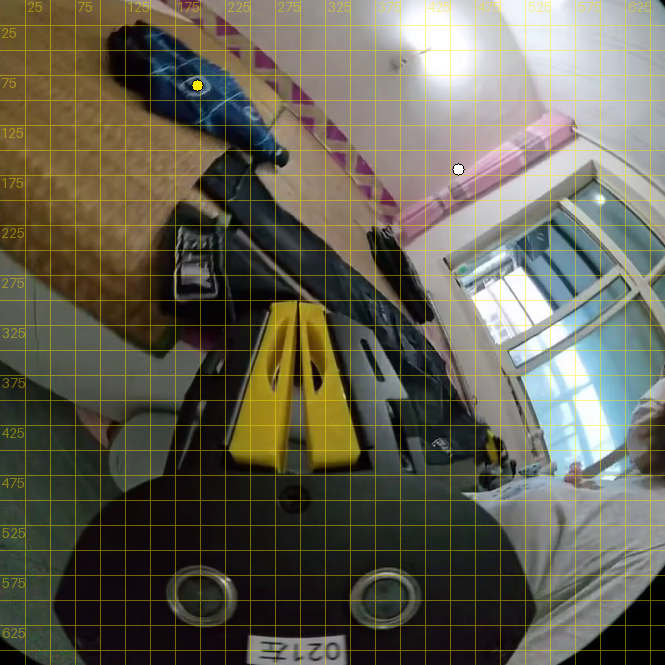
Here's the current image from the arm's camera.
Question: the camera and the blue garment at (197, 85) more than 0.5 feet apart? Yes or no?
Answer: yes

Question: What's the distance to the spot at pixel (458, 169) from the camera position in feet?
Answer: 8.1 feet.

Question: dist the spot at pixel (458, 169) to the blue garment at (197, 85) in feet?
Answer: I'd say 10.1 feet.

